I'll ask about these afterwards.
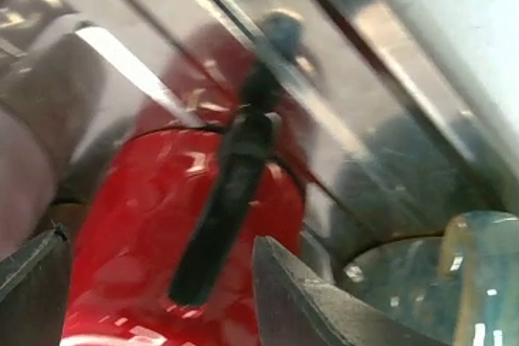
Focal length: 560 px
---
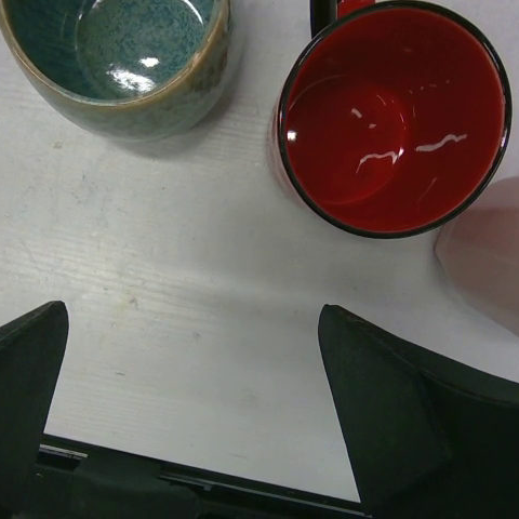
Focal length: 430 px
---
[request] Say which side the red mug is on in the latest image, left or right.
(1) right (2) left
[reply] (1)
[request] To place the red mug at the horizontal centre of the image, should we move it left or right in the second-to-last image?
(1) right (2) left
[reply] (1)
